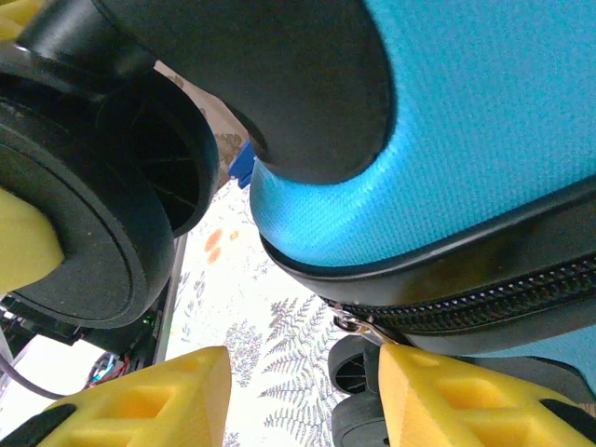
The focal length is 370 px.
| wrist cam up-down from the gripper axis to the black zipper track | Up 1.4 in. |
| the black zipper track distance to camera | 2.5 in. |
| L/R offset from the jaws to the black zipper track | Right 1.8 in. |
